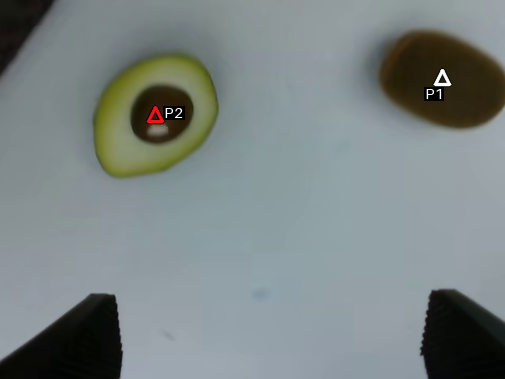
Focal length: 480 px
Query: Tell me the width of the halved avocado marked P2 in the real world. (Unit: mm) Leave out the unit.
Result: 74
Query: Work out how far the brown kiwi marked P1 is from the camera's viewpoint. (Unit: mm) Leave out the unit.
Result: 298
